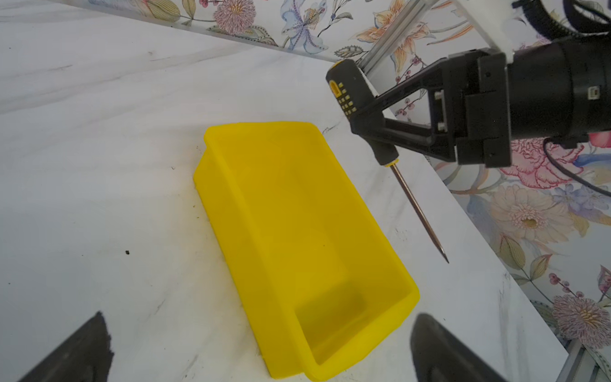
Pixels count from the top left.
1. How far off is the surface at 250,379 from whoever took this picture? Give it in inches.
11.2
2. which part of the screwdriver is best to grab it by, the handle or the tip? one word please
handle
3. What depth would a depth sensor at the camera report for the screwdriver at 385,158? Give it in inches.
10.4
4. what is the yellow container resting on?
a white marbled table
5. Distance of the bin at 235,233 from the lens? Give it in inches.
11.5
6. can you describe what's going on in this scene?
a black robot gripper is holding a screwdriver with a black and yellow handle above a white marbled table. a yellow bin sits on the table with nothing in it. there's a colorful floral pattern in the background.
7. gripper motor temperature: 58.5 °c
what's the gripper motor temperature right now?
the gripper motor is at 58.5 °c.
